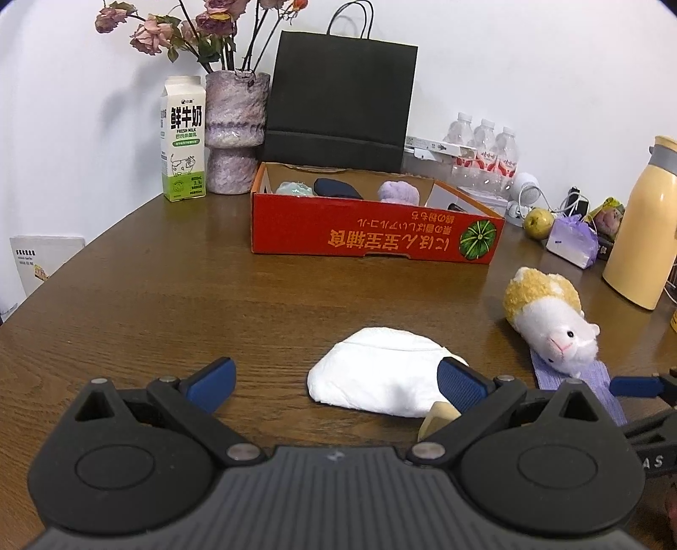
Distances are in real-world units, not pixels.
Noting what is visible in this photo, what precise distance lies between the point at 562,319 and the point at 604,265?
1.820 feet

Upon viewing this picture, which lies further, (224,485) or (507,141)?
(507,141)

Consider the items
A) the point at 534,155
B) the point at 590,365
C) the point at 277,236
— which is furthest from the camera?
the point at 534,155

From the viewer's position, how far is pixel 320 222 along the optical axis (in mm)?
343

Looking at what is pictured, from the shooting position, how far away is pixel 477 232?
0.38 metres

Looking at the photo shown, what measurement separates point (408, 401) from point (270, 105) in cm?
52.5

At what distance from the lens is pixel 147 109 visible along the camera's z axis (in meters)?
0.55

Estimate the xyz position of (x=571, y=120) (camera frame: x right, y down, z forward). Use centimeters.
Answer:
(63.5, -43.8, 59.8)

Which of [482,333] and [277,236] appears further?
[277,236]

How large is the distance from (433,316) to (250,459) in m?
0.25

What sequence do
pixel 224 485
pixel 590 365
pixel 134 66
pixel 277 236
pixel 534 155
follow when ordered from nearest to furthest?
pixel 224 485
pixel 590 365
pixel 277 236
pixel 134 66
pixel 534 155

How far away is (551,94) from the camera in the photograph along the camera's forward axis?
56.8 centimetres

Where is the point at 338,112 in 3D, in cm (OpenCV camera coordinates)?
(0.1, -30.2, 50.8)

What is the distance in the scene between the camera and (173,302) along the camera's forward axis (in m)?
0.25

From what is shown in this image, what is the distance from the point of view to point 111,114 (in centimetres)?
54.1

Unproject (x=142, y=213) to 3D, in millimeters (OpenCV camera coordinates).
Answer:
(-321, -112, 441)

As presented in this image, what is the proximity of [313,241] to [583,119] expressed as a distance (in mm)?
855

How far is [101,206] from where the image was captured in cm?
65.2

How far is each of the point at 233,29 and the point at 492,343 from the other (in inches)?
22.46

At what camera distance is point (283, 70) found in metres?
0.46

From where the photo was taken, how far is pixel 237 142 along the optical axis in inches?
20.00

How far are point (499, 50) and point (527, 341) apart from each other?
696mm

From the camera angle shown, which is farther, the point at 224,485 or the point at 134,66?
the point at 134,66
